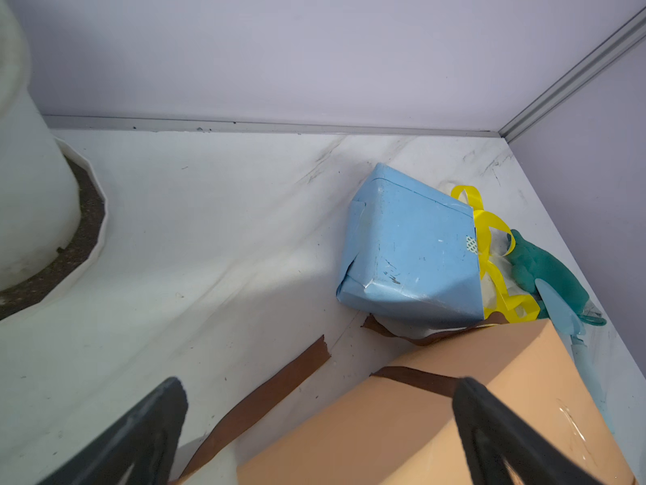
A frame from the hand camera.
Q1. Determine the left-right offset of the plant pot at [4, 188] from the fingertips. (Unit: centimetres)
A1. 17.3 centimetres to the left to line up with the plant pot at [4, 188].

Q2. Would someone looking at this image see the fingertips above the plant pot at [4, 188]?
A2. No.

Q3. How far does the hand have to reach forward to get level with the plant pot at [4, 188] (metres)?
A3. Still 0.080 metres.

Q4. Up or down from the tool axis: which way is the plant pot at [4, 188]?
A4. In the tool frame, the vertical direction toward the plant pot at [4, 188] is up.

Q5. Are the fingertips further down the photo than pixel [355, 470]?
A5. No.

